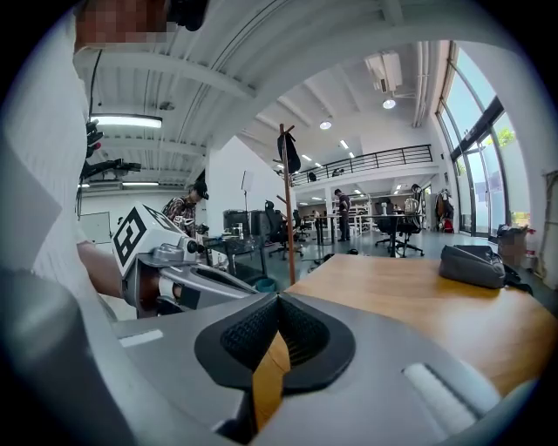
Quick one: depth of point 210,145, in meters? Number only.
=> 2.35
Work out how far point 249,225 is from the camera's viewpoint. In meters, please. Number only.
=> 3.28
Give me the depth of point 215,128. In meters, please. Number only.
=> 2.03
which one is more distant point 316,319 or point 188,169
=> point 188,169
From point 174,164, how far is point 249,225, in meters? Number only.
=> 2.79
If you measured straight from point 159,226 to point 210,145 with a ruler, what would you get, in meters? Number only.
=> 3.07
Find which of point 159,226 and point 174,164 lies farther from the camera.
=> point 174,164
